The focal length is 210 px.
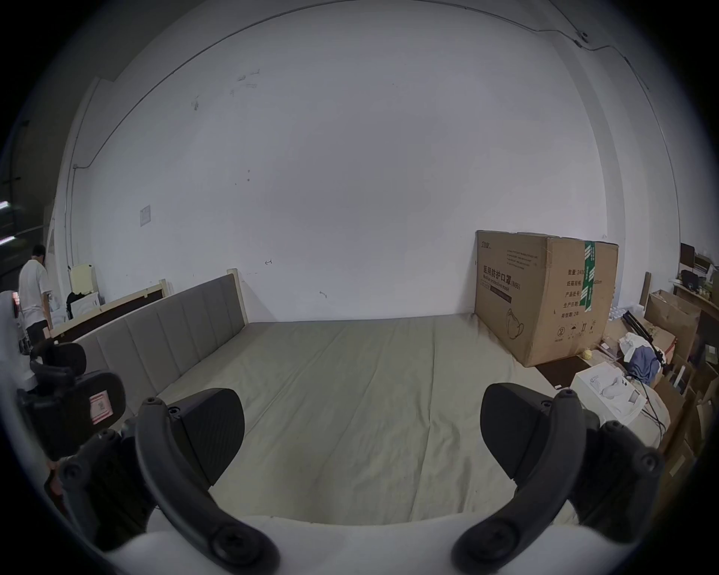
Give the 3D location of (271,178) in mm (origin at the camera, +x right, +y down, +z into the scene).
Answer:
(-529, -662, 1104)

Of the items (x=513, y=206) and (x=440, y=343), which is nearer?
(x=440, y=343)

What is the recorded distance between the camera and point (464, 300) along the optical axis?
46.67 inches

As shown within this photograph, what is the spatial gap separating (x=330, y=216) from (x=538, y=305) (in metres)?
1.077

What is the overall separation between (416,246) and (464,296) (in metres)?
0.423

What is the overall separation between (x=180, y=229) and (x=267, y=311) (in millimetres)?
994

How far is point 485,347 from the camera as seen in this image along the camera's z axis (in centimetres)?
80.9

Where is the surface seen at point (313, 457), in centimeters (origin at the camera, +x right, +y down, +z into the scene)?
(-11.3, 42.1, 41.1)

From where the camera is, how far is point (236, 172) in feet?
3.619

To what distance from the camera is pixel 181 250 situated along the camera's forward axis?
1273 mm

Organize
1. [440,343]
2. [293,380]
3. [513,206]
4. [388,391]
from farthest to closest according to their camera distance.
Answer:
[513,206] > [440,343] > [293,380] > [388,391]

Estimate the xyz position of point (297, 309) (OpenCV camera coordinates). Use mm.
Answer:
(-392, 135, 1303)

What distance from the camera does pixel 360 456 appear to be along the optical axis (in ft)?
1.356

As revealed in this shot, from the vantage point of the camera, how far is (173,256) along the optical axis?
4.237 feet

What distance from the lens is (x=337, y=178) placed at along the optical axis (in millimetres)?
1078

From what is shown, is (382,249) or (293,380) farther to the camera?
(382,249)

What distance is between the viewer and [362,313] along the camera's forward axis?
126.5 cm

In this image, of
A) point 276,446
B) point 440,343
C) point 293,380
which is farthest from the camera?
point 440,343

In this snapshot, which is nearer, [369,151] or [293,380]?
[293,380]

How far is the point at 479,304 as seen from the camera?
1.124 metres

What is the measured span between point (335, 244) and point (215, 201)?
36.14 inches

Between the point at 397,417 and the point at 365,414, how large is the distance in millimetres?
95

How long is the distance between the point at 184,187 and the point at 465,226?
1.975 meters
